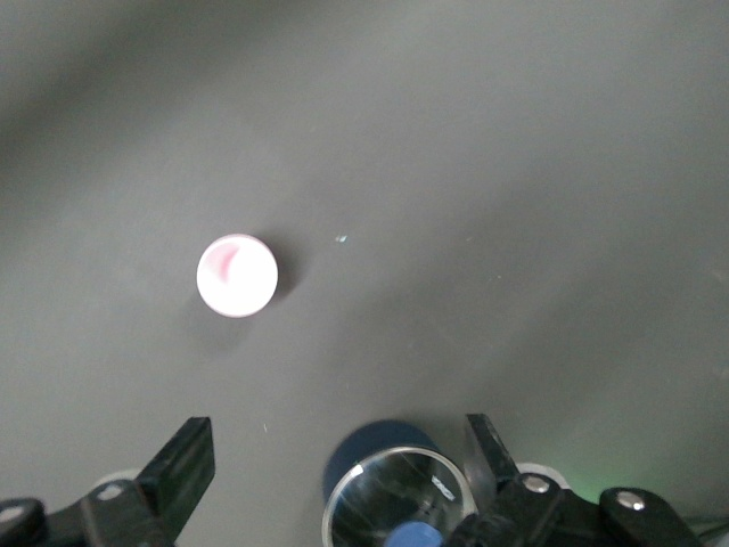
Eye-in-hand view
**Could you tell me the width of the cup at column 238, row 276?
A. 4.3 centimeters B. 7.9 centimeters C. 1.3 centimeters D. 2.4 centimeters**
B

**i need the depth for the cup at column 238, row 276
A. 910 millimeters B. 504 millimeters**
B

